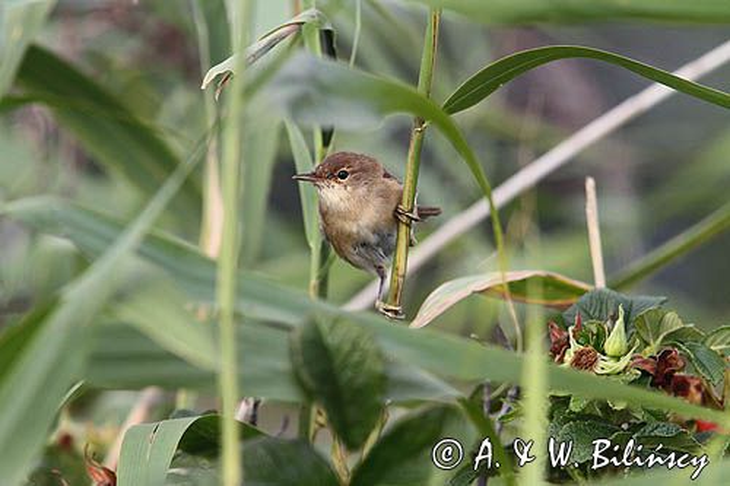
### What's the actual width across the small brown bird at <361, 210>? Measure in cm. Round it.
5

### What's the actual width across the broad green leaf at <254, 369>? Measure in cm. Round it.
3

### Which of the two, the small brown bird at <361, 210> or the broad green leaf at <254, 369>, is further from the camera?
small brown bird

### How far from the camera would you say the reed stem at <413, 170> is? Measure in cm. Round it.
89

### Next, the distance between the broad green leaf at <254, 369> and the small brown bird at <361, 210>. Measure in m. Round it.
0.40

